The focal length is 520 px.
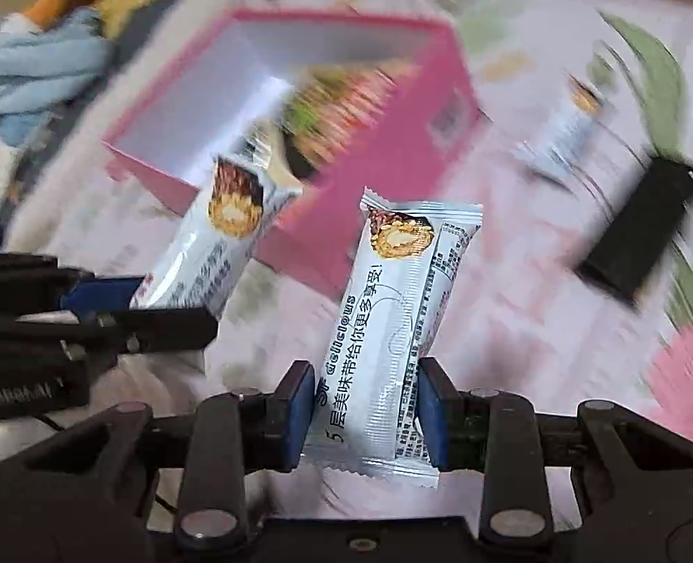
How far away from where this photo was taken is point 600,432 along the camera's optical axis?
7.8cm

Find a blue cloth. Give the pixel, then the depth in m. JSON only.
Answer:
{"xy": [25, 65], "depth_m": 0.804}

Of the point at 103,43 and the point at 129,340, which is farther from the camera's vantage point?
the point at 103,43

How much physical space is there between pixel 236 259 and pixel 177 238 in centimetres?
2.8

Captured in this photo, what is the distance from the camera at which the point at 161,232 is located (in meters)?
0.528

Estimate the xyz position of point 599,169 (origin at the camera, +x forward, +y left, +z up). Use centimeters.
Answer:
(35.0, -18.8, 8.2)

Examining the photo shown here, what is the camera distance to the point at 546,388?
296 millimetres

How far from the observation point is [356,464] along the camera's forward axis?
0.131 metres

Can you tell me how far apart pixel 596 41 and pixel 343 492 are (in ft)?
1.444

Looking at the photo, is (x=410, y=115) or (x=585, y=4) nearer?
(x=410, y=115)

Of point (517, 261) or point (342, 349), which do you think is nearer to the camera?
point (342, 349)

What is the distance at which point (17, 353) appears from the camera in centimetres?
13.7

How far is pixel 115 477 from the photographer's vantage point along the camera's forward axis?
0.066 m

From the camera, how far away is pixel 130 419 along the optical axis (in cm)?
8.5

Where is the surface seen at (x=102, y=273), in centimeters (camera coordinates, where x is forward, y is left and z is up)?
(55.2, 27.8, 0.6)

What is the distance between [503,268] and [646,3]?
0.340 metres

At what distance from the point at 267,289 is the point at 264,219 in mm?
210

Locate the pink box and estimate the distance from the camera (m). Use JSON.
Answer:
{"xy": [380, 150], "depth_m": 0.341}

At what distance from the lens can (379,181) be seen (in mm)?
352
